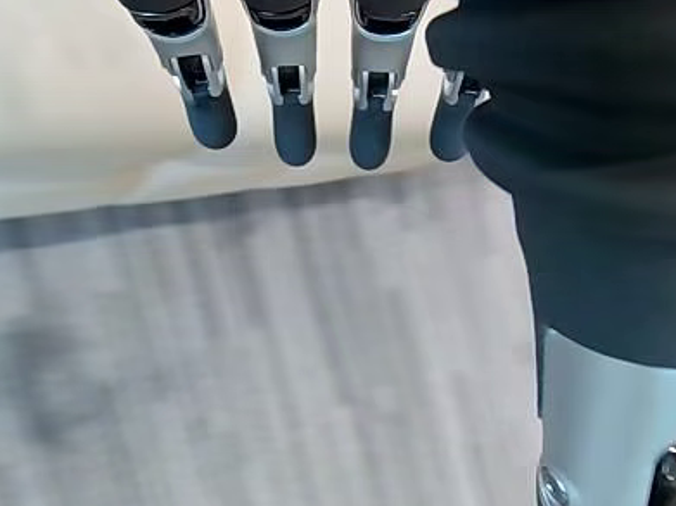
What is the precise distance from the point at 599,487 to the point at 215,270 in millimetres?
661

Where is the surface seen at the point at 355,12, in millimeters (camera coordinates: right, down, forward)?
(4, -61, 139)

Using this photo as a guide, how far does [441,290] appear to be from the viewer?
103.4 cm

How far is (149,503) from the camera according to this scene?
60.3 cm

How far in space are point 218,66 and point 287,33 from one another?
2.2cm

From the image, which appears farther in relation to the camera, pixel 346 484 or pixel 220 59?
pixel 346 484

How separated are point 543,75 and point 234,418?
0.698m

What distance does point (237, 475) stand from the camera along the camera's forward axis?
0.686 metres

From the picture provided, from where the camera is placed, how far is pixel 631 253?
0.179 ft

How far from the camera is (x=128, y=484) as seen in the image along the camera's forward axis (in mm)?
589

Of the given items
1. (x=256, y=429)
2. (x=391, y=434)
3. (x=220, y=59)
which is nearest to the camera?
(x=220, y=59)

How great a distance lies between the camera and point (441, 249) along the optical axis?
1050mm

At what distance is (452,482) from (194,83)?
98.8 centimetres

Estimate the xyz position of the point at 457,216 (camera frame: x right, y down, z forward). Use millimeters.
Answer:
(242, -73, 1104)

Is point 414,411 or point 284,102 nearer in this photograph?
point 284,102

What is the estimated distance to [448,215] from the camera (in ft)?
3.555

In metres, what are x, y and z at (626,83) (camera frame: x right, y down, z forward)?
(0.025, -0.015, 0.048)

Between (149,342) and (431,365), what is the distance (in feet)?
1.768

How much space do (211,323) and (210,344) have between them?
0.086 ft

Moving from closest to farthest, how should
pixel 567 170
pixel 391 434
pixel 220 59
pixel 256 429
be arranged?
pixel 567 170 → pixel 220 59 → pixel 256 429 → pixel 391 434

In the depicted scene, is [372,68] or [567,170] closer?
[567,170]

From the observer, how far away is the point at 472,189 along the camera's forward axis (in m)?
1.160

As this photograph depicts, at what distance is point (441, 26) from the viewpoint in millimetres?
62
